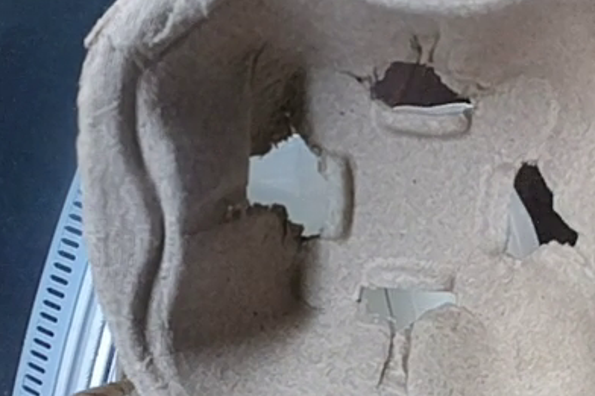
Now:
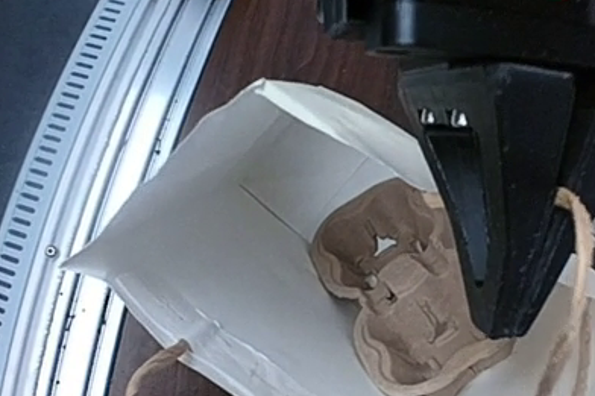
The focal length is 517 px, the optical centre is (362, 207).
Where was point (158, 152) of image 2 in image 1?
hidden
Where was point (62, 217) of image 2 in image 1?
hidden
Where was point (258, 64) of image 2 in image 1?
hidden
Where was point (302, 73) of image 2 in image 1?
hidden
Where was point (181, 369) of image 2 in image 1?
hidden
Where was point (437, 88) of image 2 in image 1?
moved
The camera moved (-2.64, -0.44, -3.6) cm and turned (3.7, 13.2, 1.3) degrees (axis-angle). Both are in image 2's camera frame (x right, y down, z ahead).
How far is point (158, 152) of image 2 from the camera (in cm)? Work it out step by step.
In image 1: hidden, so can't triangulate
Depth by eye ≈ 42.5 cm
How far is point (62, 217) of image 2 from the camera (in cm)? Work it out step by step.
In image 1: hidden, so can't triangulate
Depth by eye ≈ 38.1 cm
